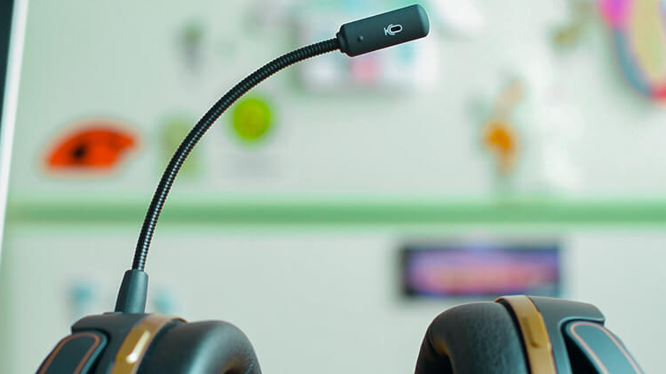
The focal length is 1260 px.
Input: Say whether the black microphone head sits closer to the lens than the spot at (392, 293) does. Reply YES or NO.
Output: YES.
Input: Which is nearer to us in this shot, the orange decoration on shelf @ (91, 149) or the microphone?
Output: The microphone.
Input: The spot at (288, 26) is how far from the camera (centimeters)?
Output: Roughly 122.9 centimetres.
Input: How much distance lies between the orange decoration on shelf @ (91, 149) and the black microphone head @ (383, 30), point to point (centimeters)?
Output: Roughly 86.0 centimetres.
